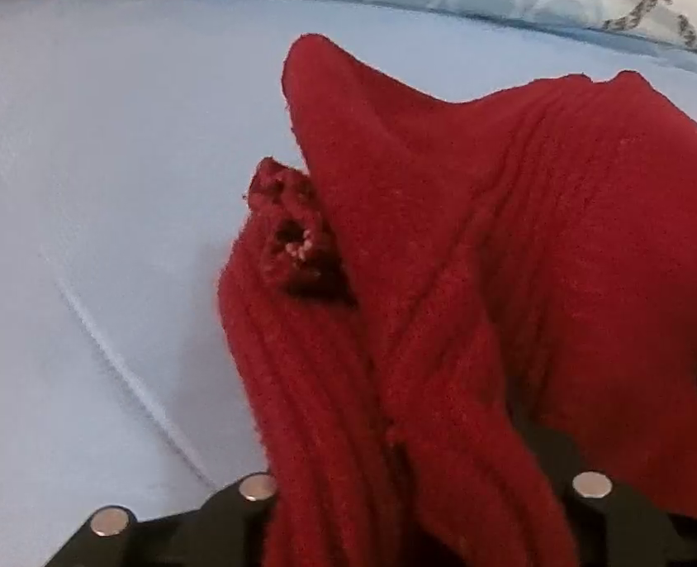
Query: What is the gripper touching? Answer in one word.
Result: Fabric
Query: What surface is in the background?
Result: A pale blue fabric surface
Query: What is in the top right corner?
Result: Patterned fabric
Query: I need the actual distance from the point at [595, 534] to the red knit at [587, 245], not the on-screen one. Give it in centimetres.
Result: ~8.0 cm.
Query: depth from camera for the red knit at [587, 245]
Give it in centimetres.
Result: ~12.5 cm.
